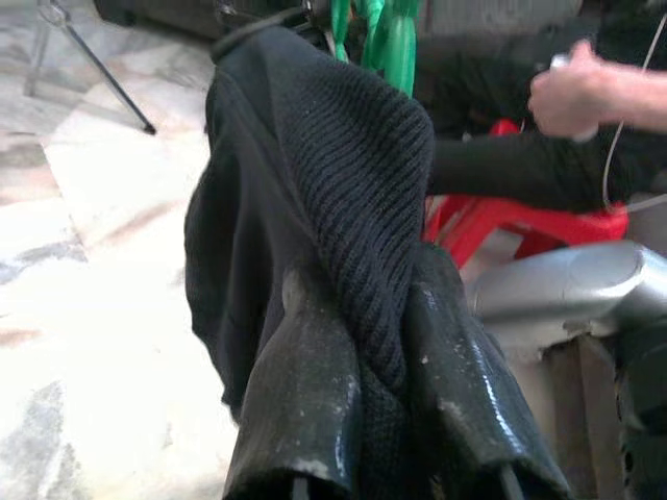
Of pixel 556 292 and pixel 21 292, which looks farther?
pixel 21 292

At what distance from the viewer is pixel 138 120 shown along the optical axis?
48.39 inches

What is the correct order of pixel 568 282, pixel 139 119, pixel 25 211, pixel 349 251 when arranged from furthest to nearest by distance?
1. pixel 139 119
2. pixel 25 211
3. pixel 568 282
4. pixel 349 251

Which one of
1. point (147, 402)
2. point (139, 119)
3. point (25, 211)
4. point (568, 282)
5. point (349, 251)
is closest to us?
point (349, 251)

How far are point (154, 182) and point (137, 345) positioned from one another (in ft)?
1.563

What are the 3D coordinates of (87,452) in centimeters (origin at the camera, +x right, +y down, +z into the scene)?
(-44.2, 35.7, 73.5)

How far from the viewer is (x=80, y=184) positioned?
3.578 ft

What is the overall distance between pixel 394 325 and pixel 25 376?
98.0cm

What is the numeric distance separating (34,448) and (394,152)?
922 mm

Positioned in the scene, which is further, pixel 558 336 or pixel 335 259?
pixel 558 336

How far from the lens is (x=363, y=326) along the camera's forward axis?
0.201 ft

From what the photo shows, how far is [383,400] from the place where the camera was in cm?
5.9

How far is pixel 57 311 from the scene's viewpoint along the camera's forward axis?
883 mm

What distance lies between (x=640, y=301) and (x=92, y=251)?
1.048m

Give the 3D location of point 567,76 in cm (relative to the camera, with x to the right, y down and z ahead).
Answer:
(27.4, -20.7, 48.8)

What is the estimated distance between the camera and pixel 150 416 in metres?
0.789

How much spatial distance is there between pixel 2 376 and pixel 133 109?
772mm

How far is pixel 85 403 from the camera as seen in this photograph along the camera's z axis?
783 millimetres

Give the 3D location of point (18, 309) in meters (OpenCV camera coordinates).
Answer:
(-0.671, 0.122, 0.873)

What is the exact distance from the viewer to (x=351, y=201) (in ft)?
0.223

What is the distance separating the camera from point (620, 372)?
0.339 meters

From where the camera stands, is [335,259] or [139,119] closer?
[335,259]

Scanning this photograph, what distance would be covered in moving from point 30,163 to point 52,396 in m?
0.669
